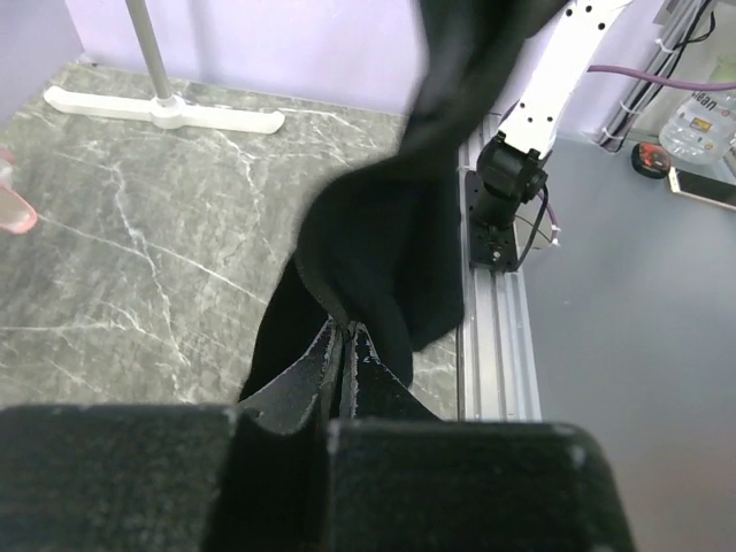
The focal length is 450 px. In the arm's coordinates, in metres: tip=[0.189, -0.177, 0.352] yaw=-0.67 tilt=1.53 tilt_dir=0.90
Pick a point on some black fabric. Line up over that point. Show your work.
Black fabric: pixel (374, 261)
Going straight down, the gripper lands at: (348, 332)
Offset right in the image ≈ 0.008 m
Offset up in the image ≈ 0.024 m
Image right, in the arm's axes = (cos(yaw), sin(yaw)) = (cos(-0.67), sin(-0.67)) = (0.784, -0.621)
Image up, in the arm's axes = (-sin(yaw), cos(yaw)) = (0.621, 0.784)
Move = offset right × image right + offset up × image up = 0.008 × (0.784, -0.621) + 0.024 × (0.621, 0.784) = (0.021, 0.014) m
New position = tip + move = (0.189, -0.177) + (0.021, 0.014) = (0.210, -0.163) m
Distance to move = √(0.021² + 0.014²) = 0.025 m
Already lined up (within 0.02 m)? 0.025 ≥ 0.02, so no
